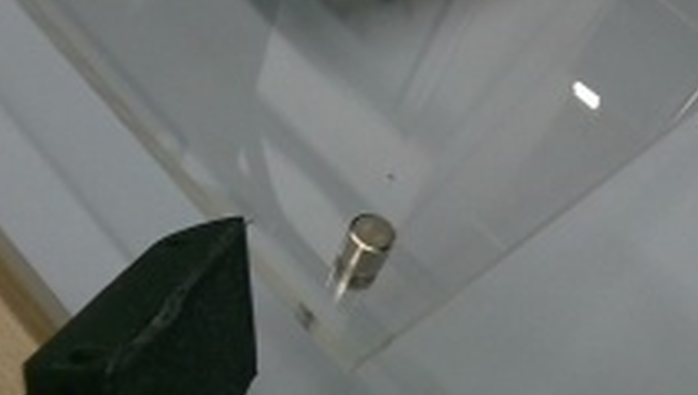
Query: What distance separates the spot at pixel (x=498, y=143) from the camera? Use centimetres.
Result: 18.9 cm
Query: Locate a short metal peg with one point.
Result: (x=363, y=251)
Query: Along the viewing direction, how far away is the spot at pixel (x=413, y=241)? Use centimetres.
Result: 16.6 cm
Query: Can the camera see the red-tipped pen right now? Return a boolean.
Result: False
